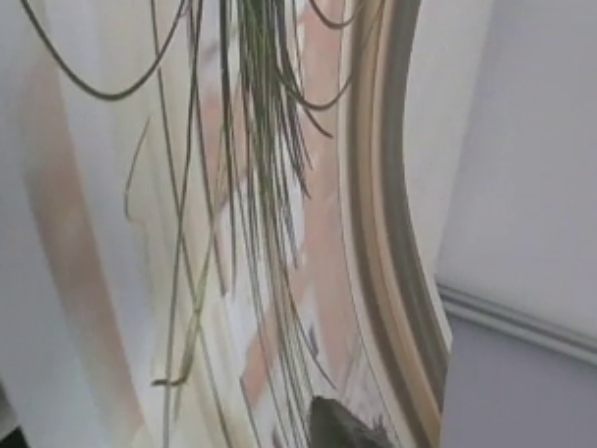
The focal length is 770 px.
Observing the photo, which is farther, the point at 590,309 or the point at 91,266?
the point at 590,309

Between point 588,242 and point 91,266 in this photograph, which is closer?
point 91,266

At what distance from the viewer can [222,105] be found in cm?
17.3

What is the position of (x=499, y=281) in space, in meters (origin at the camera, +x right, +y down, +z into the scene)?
(0.248, 0.075, 0.993)

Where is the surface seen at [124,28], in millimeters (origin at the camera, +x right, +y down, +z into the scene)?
(-29, -32, 130)

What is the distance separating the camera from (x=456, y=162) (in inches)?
29.57

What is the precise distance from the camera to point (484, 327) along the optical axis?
104.5cm

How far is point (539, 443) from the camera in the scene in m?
0.96

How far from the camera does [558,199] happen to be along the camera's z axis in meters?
0.81

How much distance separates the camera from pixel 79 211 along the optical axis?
4.95 inches

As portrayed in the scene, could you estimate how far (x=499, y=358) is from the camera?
1021mm

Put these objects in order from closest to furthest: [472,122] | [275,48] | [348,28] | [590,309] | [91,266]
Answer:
[91,266] → [275,48] → [348,28] → [472,122] → [590,309]

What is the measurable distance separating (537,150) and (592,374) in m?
0.38

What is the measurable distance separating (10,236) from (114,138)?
0.099ft

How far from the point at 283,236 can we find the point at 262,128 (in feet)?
0.12

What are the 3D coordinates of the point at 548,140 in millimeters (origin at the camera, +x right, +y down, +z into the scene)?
(224, -72, 742)

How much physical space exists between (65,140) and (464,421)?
0.94m

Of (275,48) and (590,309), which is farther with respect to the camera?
(590,309)

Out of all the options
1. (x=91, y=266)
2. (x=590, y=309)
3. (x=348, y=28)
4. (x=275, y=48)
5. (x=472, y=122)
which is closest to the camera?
(x=91, y=266)

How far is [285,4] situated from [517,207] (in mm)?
692

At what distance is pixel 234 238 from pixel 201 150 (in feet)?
0.10

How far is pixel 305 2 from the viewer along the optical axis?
8.09 inches

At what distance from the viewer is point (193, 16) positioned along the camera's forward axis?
15.3cm
